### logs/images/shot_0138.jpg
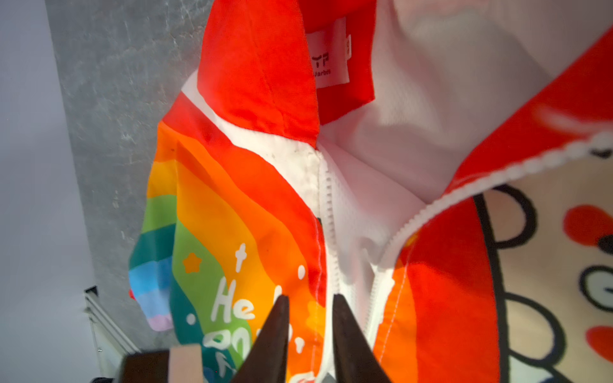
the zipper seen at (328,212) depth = 12.3 cm
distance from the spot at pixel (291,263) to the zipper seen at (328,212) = 4.5 cm
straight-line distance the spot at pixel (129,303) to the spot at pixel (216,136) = 43.3 cm
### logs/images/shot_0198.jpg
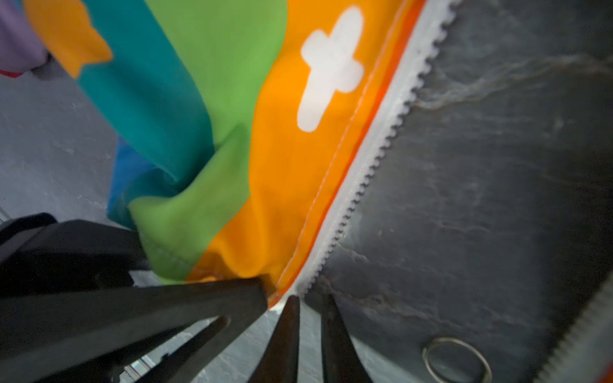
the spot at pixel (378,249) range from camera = 8.1 cm
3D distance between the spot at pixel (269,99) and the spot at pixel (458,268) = 8.2 cm
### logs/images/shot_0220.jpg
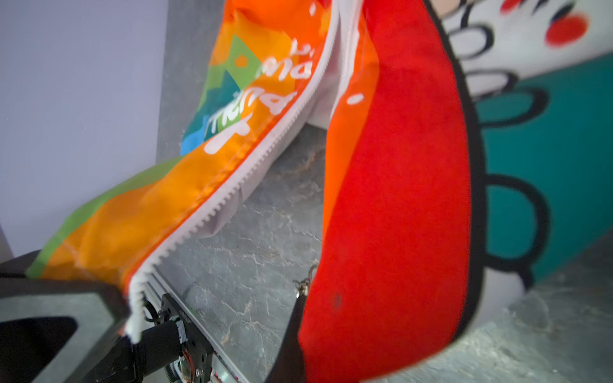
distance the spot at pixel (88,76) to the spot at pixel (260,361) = 65.1 cm
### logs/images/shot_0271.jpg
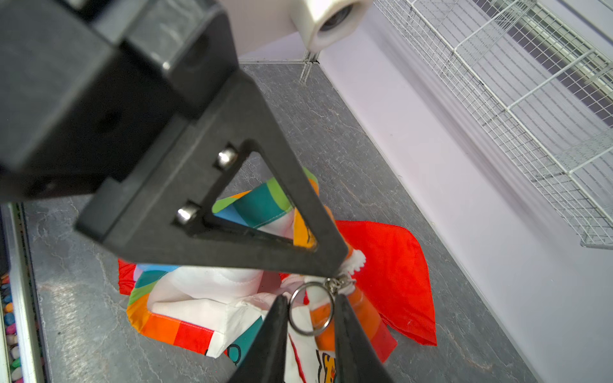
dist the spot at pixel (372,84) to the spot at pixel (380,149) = 18.3 cm
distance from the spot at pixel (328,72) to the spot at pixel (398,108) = 28.8 cm
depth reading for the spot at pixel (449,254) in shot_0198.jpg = 7.1 cm
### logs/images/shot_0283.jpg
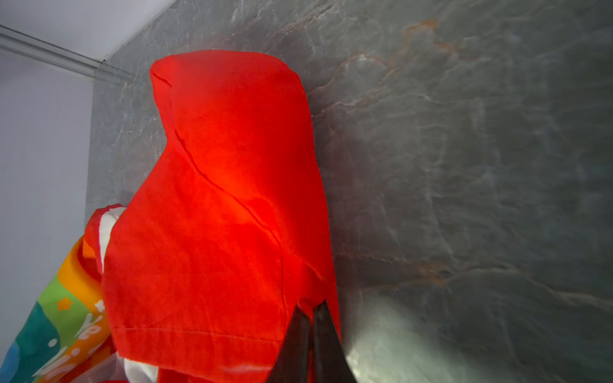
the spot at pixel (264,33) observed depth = 15.7 cm
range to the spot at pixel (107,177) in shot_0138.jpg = 34.1 cm
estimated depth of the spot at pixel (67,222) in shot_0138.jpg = 43.1 cm
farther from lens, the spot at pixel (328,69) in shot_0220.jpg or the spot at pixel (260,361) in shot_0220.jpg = the spot at pixel (260,361) in shot_0220.jpg
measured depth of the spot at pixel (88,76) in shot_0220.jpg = 48.2 cm
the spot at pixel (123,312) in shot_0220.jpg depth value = 8.3 cm
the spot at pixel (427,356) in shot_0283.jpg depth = 9.2 cm
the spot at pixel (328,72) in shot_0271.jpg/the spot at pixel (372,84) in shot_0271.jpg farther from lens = the spot at pixel (328,72) in shot_0271.jpg
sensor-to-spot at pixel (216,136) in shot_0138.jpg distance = 14.4 cm
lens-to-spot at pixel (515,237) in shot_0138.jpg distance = 8.6 cm
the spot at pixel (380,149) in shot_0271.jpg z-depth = 66.3 cm
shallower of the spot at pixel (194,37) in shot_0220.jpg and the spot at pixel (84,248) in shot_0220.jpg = the spot at pixel (84,248) in shot_0220.jpg
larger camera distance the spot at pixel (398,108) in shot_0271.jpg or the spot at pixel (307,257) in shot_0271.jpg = the spot at pixel (398,108) in shot_0271.jpg
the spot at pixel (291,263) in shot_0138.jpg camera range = 14.1 cm
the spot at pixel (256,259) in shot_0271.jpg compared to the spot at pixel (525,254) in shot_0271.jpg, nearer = the spot at pixel (256,259) in shot_0271.jpg
